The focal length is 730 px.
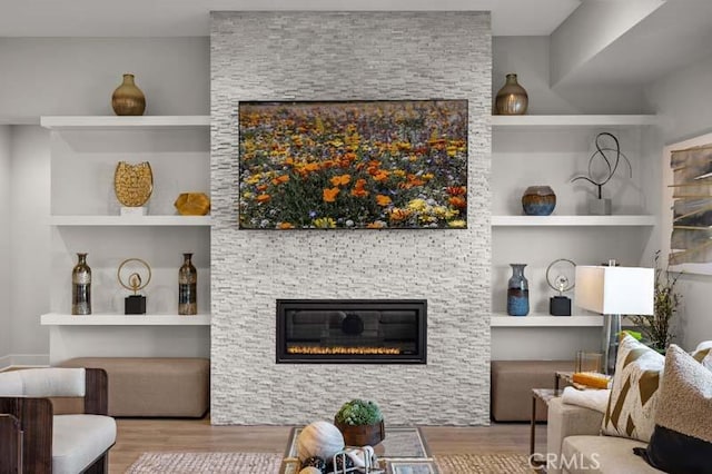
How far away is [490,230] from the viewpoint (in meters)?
5.04

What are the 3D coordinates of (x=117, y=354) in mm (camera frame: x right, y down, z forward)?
(-1815, 893, 5578)

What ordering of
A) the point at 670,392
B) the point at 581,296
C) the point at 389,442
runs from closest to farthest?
the point at 670,392
the point at 389,442
the point at 581,296

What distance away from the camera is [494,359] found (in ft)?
18.1

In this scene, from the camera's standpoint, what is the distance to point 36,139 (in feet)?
23.5

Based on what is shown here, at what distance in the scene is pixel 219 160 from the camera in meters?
5.06

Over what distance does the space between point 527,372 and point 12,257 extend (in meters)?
5.06

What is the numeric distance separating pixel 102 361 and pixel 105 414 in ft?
6.14

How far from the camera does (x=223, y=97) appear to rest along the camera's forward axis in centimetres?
505

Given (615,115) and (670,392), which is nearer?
(670,392)

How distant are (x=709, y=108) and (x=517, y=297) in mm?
1770

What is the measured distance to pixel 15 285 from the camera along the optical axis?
23.5 ft

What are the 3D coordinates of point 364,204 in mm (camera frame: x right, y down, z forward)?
(56, -222, 4961)

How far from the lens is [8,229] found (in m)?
7.14

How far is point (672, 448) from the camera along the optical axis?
2.57 m

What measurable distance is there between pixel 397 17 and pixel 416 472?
326 cm

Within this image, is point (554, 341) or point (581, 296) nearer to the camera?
point (581, 296)

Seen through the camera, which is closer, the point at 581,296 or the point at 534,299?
the point at 581,296

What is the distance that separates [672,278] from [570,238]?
2.77ft

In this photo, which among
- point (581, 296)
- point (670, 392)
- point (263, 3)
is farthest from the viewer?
point (263, 3)

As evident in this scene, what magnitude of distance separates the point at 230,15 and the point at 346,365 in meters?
2.53

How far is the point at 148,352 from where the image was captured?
5570 millimetres

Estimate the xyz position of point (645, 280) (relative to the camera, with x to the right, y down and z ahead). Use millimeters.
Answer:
(1532, 232, 3877)
